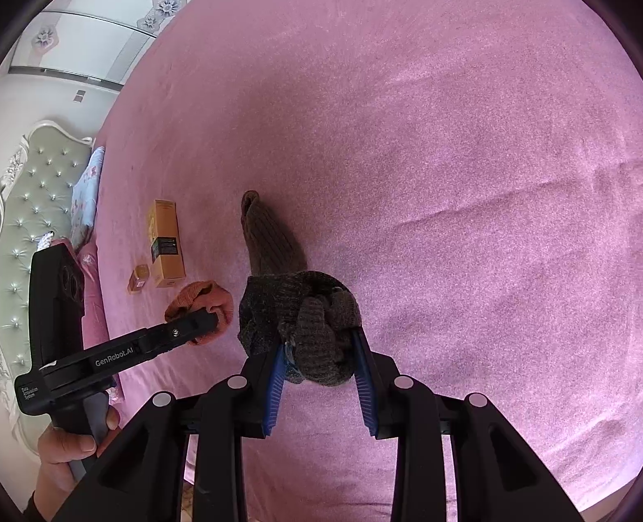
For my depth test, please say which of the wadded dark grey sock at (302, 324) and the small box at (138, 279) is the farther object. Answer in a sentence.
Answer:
Between the wadded dark grey sock at (302, 324) and the small box at (138, 279), the greater distance from the camera belongs to the small box.
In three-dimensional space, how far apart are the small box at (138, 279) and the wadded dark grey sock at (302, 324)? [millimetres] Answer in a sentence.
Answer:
The direct distance between the small box at (138, 279) and the wadded dark grey sock at (302, 324) works out to 432 mm.
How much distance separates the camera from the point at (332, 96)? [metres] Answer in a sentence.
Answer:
In camera coordinates, the point at (332, 96) has a depth of 0.191 m.
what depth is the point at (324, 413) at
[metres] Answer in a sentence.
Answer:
The estimated depth of the point at (324, 413) from the camera is 0.189 m.
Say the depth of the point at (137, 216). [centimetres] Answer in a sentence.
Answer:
The estimated depth of the point at (137, 216) from the camera is 42.3 cm.
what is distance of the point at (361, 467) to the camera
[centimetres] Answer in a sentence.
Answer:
The point at (361, 467) appears at a camera distance of 16.6 cm.
